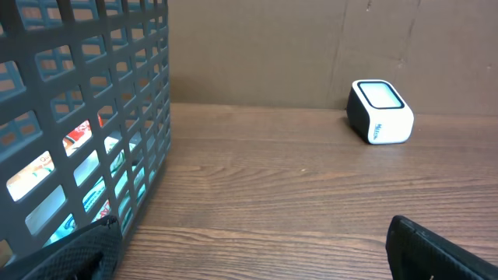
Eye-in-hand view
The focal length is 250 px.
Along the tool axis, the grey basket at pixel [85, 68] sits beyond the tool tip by 0.08 m.
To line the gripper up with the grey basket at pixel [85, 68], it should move 0.10 m left and 0.04 m up.
